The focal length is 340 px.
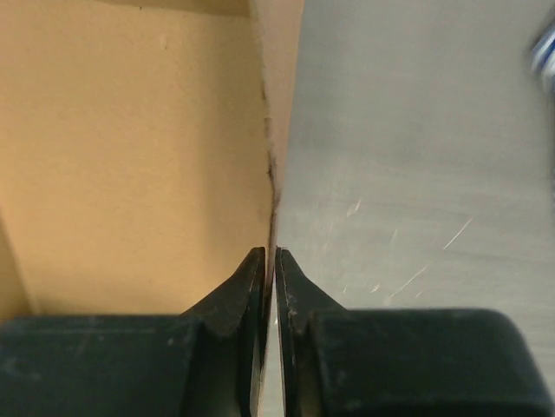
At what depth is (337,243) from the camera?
26.6cm

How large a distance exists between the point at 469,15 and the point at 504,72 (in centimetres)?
4.8

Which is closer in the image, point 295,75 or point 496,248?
point 295,75

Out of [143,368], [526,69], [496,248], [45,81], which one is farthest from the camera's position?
[496,248]

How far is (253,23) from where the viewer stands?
0.639ft

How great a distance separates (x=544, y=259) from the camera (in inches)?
11.22

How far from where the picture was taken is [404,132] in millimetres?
248

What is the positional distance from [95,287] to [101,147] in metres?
0.11

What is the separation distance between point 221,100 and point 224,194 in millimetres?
59

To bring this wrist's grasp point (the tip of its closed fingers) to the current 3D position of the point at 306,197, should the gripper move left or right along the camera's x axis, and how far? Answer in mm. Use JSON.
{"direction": "right", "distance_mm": 27}

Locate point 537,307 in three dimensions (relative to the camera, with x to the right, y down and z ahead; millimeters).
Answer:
(233, 84, 297)

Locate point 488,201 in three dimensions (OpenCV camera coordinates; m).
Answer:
(0.171, -0.008, 0.267)

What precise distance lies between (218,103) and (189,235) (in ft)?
0.29

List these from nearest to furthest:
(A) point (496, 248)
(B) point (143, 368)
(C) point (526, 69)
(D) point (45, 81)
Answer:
(B) point (143, 368) → (D) point (45, 81) → (C) point (526, 69) → (A) point (496, 248)

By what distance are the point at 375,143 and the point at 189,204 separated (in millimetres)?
140

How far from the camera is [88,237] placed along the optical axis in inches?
9.15

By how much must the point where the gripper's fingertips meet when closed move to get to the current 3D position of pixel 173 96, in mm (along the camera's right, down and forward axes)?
(-58, -87, 54)

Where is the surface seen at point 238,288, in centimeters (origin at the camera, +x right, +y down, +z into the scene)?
(-1.0, 2.2, 9.7)

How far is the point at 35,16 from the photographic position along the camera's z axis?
0.633 ft

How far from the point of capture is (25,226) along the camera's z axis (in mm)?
228

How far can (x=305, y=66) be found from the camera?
0.23 metres

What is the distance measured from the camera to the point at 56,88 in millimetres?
201

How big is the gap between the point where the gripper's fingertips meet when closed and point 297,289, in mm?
55

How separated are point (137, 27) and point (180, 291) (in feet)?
0.57

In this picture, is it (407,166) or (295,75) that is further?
(407,166)

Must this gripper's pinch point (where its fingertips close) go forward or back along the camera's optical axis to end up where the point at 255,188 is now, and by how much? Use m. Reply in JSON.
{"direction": "forward", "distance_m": 0.073}

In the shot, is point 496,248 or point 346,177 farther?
point 496,248
